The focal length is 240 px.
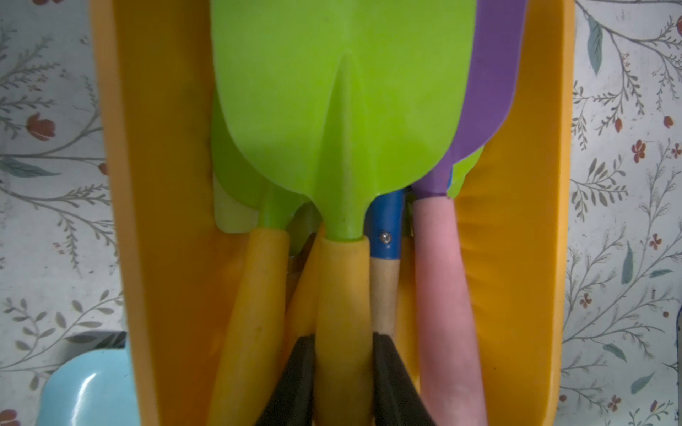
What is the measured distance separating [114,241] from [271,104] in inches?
4.63

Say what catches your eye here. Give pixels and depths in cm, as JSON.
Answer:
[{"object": "storage box", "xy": [155, 220], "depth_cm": 7.7}, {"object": "shovel", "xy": [343, 110], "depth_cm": 7.3}]

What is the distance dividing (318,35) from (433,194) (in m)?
0.072

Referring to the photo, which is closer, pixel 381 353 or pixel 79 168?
pixel 381 353

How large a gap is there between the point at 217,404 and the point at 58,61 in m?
0.161

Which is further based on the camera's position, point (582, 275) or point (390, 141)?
point (582, 275)

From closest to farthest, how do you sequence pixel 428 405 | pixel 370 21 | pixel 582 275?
pixel 370 21
pixel 428 405
pixel 582 275

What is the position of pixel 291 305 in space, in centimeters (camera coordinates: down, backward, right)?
(3.8, -10.3, -2.1)

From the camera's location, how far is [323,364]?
7.5 cm

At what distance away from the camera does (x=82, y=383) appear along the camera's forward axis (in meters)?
0.122

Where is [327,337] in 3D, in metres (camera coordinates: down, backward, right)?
(0.037, -0.075, -0.004)

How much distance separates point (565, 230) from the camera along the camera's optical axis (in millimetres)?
102

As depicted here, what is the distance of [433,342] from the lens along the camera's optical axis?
0.331 feet

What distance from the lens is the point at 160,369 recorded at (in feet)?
0.247

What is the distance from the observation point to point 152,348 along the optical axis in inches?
2.86

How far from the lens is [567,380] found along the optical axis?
0.653 feet

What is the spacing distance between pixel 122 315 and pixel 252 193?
0.097m

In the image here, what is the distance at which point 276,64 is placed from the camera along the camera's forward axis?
70mm
